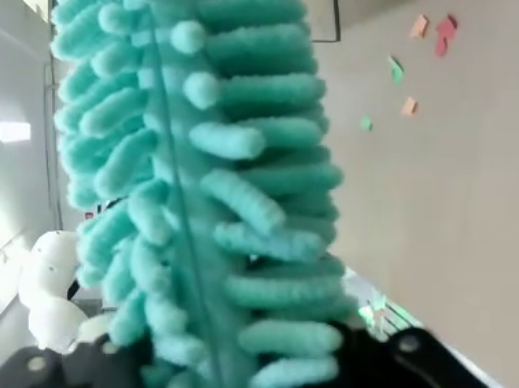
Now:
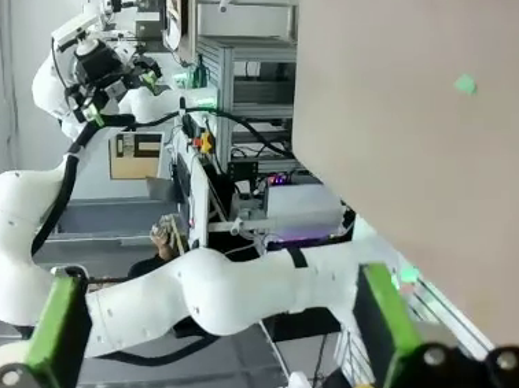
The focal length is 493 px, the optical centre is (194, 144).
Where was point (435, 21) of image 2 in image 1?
[349, 83]
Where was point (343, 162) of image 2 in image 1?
hidden
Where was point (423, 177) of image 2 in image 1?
[355, 201]
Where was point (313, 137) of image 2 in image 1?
hidden
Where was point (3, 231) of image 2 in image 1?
[45, 275]
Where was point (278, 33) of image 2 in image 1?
hidden
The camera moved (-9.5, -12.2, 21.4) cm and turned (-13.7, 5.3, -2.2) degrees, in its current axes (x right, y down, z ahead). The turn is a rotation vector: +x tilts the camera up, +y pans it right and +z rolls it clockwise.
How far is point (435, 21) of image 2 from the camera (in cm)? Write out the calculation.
Same point in image 1: (349, 83)
Lens distortion: too large to triangulate
Estimated depth ≈ 50.4 cm
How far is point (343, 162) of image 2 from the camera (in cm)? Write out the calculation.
Same point in image 1: hidden, so can't triangulate
Estimated depth ≈ 76.4 cm
